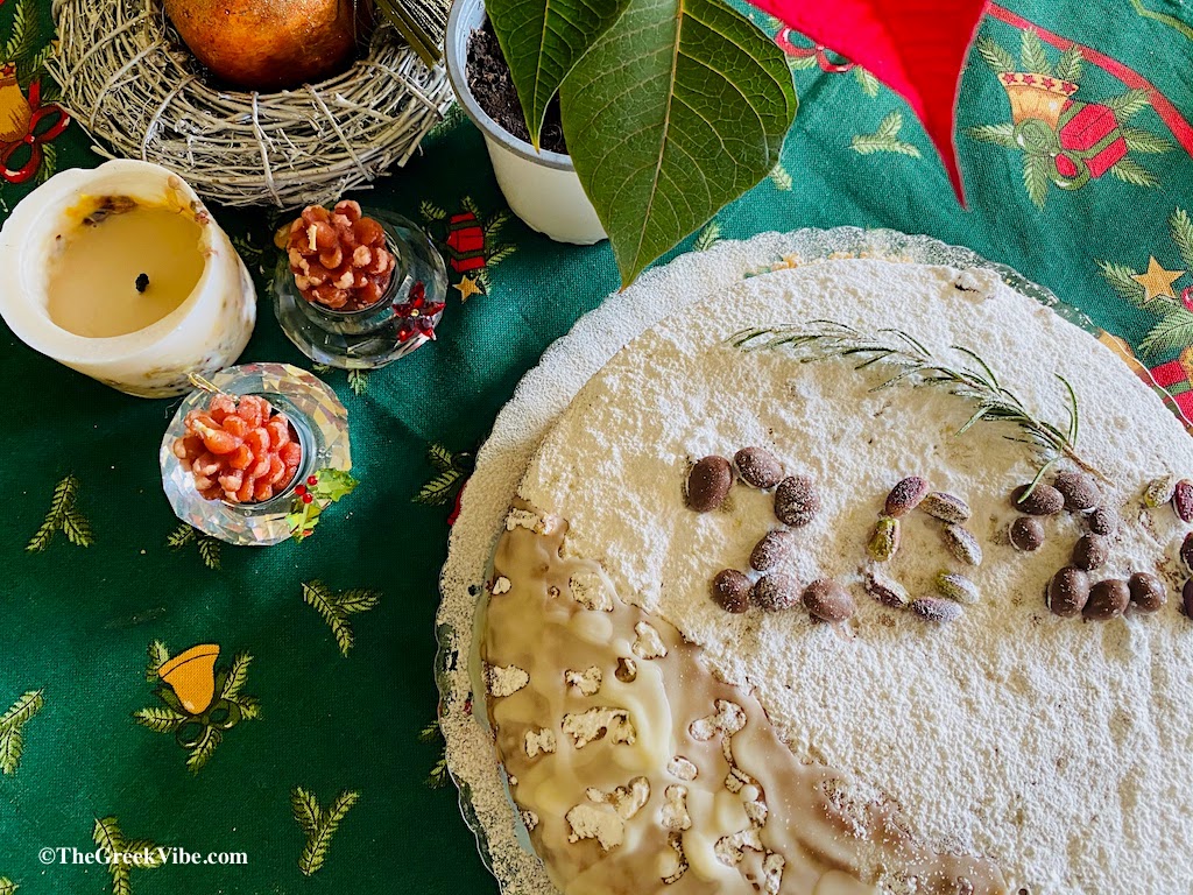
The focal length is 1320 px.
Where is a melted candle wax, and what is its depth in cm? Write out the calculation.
Location: (125, 270)
Endpoints: (49, 312), (199, 230)
Apparent size = sqrt((199 - 49)**2 + (312 - 230)**2) = 171 px
Real size ~ 5.8 cm
Depth = focal length * real size / apparent size = 1320 * 5.8 / 171 = 44.8 cm
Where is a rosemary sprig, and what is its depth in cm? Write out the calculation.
Location: (930, 374)
Endpoints: (733, 335), (1105, 478)
Apparent size = sqrt((1105 - 733)**2 + (478 - 335)**2) = 399 px
Real size ~ 12.4 cm
Depth = focal length * real size / apparent size = 1320 * 12.4 / 399 = 41.0 cm
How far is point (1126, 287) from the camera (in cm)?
49.4
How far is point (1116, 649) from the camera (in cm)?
39.6
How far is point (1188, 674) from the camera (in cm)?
39.6
